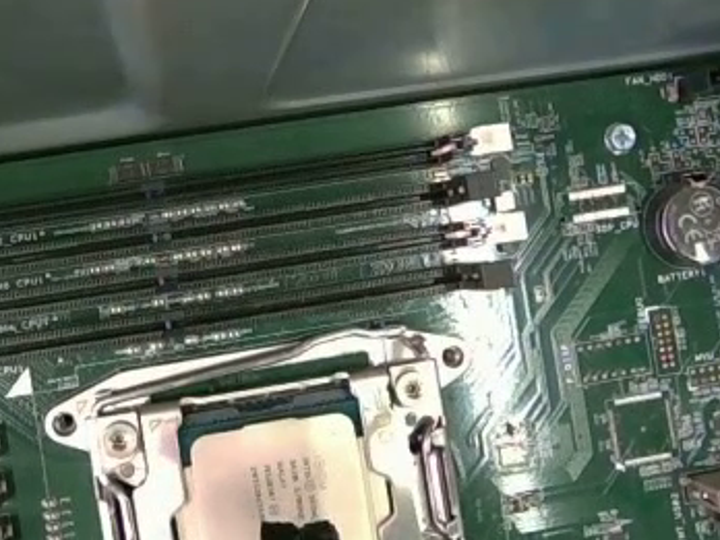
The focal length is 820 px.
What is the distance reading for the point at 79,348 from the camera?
0.187 m

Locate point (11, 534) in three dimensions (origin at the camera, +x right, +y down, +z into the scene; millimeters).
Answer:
(-80, 62, 183)

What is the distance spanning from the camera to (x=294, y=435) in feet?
0.625

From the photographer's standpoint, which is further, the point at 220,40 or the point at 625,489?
the point at 625,489

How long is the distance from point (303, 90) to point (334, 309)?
0.174 feet

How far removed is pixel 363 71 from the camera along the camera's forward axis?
0.563ft

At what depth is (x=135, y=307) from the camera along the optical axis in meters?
0.189

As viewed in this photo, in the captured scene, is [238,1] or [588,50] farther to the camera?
[588,50]

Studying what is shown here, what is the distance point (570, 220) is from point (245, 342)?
8.7 cm

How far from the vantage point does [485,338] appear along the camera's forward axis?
0.685ft

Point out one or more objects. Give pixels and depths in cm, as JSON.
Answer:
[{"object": "green motherboard", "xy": [617, 406], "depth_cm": 21.6}, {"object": "cpu cover", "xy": [255, 387], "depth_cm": 19.3}]

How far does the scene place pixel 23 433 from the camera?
0.185 meters

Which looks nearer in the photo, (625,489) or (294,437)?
(294,437)

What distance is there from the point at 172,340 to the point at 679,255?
0.412ft

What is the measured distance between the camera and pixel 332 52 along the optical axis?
150 millimetres

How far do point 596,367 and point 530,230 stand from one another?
0.124 feet

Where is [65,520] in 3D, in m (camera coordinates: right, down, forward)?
(-0.069, 0.059, 0.187)

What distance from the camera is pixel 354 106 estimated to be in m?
0.202
